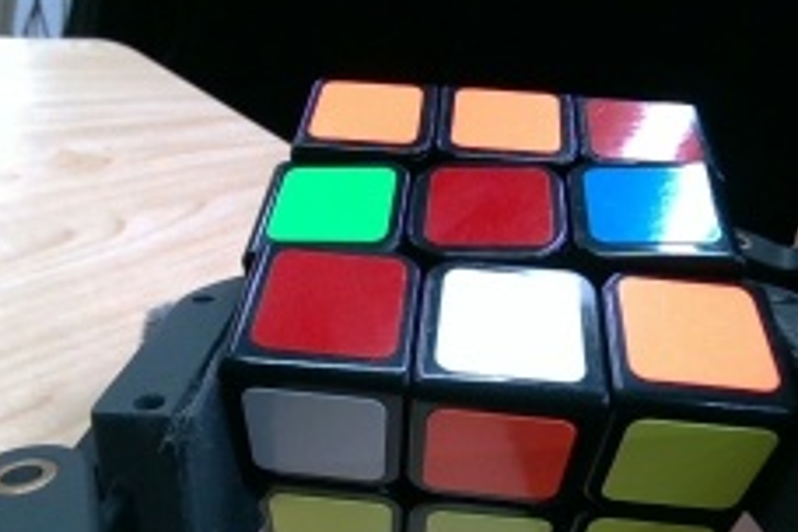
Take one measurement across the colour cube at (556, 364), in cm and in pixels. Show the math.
Physical size ≈ 6.0 cm
Endpoints: (230, 338), (789, 383)
Apparent size = √((789 - 230)² + (383 - 338)²) = 561 px
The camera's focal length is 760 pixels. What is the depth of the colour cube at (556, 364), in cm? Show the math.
Distance = focal length × physical size / apparent size = 760 × 6.0 / 561 = 8.1 cm
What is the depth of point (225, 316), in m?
0.093
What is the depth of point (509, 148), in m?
0.106
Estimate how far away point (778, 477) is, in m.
0.086
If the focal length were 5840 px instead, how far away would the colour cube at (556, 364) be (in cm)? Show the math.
Distance = focal length × physical size / apparent size = 5840 × 6.0 / 561 = 62.5 cm
